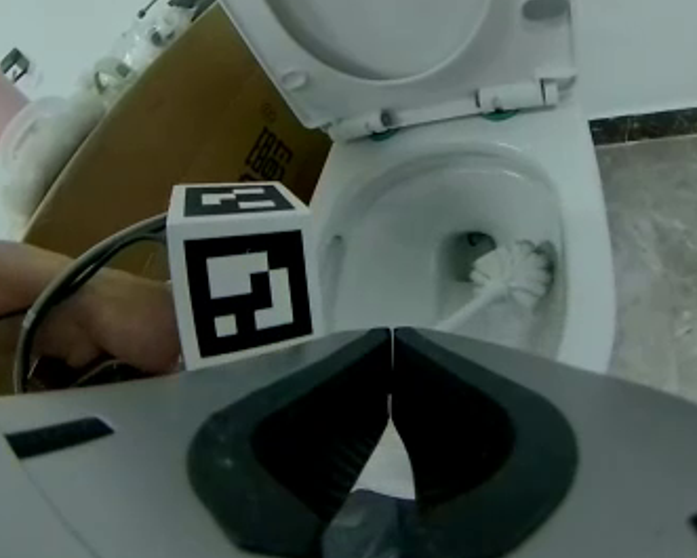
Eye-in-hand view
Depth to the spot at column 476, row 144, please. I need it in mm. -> 333 millimetres
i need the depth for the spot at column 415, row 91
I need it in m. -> 0.318 metres
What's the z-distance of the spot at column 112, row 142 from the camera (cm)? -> 30.0 centimetres
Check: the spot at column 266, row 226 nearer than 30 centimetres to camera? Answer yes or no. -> yes
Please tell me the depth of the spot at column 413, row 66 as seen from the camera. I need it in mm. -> 285 millimetres
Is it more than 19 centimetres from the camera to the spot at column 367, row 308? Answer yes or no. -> yes
